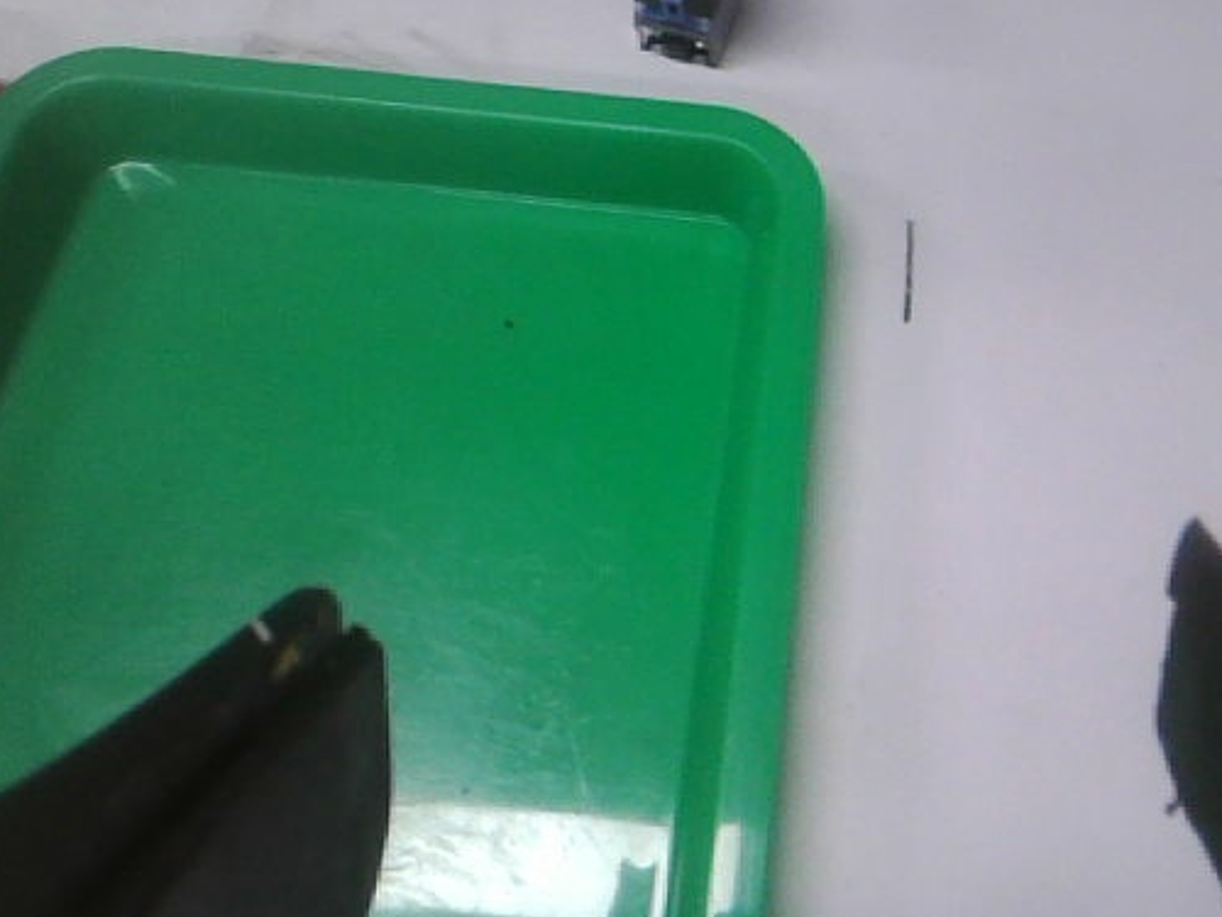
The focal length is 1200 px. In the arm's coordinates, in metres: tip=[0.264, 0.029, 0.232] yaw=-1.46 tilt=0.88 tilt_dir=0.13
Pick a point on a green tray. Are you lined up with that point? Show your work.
Green tray: at (785, 394)
Going straight down, the gripper lands at: (785, 895)
Offset right in the picture ~ 0.003 m
Offset up in the picture ~ 0.122 m
Picture right, in the arm's axes = (cos(yaw), sin(yaw)) = (cos(-1.46), sin(-1.46)) = (0.111, -0.994)
Picture up, in the arm's axes = (-sin(yaw), cos(yaw)) = (0.994, 0.111)
Move = offset right * picture right + offset up * picture up = 0.003 * (0.111, -0.994) + 0.122 * (0.994, 0.111) = (0.122, 0.011) m
New position = tip + move = (0.264, 0.029) + (0.122, 0.011) = (0.386, 0.040) m
Distance to move = sqrt(0.122**2 + 0.011**2) = 0.122 m
Lined up (within 0.02 m)? 0.122 >= 0.02, so no
